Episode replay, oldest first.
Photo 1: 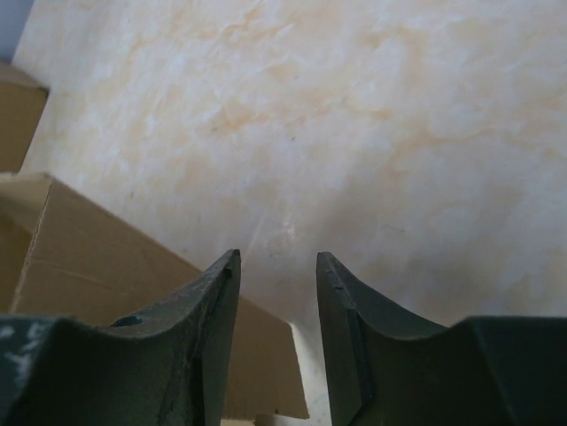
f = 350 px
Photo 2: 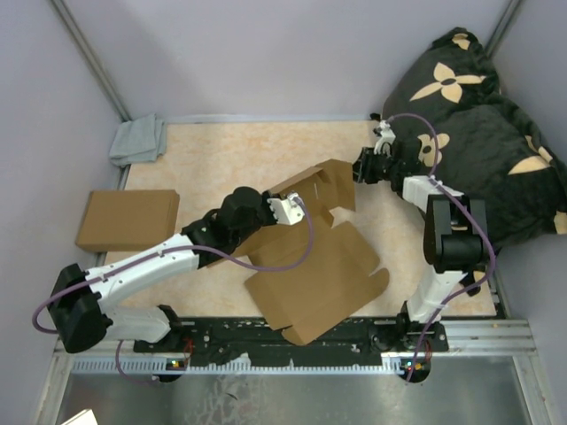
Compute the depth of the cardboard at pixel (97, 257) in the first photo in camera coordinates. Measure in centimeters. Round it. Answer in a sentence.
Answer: The camera sees the cardboard at pixel (97, 257) in the first photo at a depth of 13 centimeters.
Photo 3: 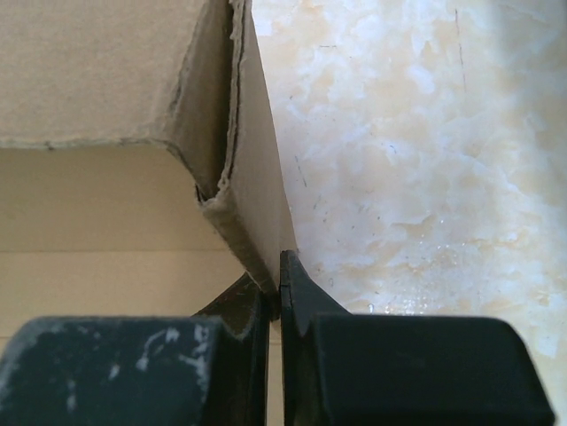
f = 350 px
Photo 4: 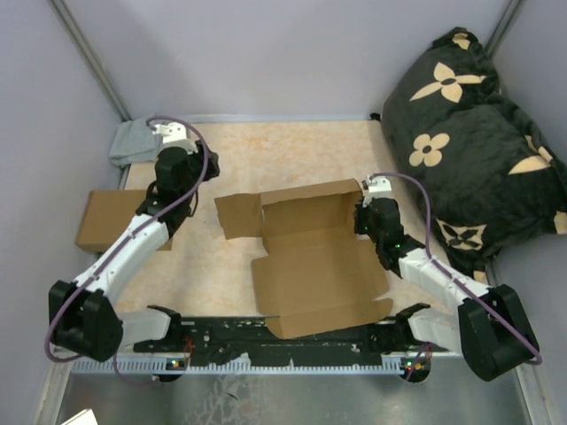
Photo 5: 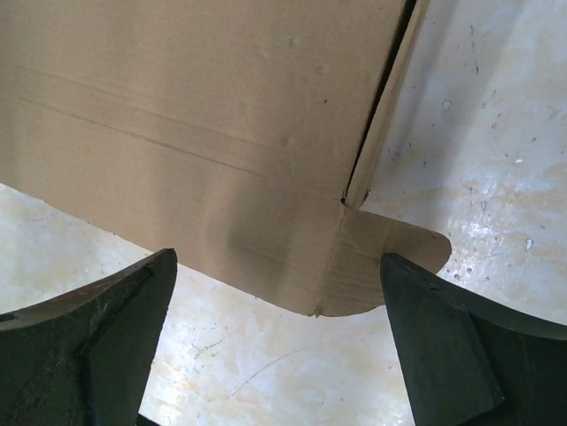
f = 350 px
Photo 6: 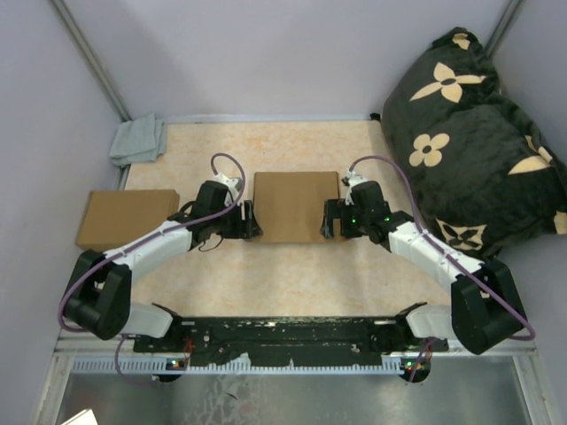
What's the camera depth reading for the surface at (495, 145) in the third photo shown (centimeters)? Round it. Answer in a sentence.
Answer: Looking through the camera, the surface at (495, 145) in the third photo shown is about 23 centimeters away.
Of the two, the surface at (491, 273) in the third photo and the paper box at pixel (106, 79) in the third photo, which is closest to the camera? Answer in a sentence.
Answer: Out of the surface at (491, 273) in the third photo and the paper box at pixel (106, 79) in the third photo, closest to the camera is the paper box at pixel (106, 79) in the third photo.
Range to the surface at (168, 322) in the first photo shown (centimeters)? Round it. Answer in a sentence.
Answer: The range from the camera to the surface at (168, 322) in the first photo shown is 7 centimeters.
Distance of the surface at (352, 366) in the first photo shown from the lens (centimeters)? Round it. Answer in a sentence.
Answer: The scene depth at the surface at (352, 366) in the first photo shown is 8 centimeters.
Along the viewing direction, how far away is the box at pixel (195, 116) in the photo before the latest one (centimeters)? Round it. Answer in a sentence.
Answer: Looking through the camera, the box at pixel (195, 116) in the photo before the latest one is about 16 centimeters away.
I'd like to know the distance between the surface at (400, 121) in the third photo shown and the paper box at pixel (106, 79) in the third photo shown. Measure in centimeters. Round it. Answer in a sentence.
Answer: The straight-line distance between the surface at (400, 121) in the third photo shown and the paper box at pixel (106, 79) in the third photo shown is 22 centimeters.
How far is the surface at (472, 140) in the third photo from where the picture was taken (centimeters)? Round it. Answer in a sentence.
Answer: The surface at (472, 140) in the third photo has a depth from the camera of 23 centimeters.
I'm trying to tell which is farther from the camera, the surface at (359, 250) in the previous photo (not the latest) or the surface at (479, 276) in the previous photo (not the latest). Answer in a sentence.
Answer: Of the surface at (359, 250) in the previous photo (not the latest) and the surface at (479, 276) in the previous photo (not the latest), the one sitting further away is the surface at (479, 276) in the previous photo (not the latest).
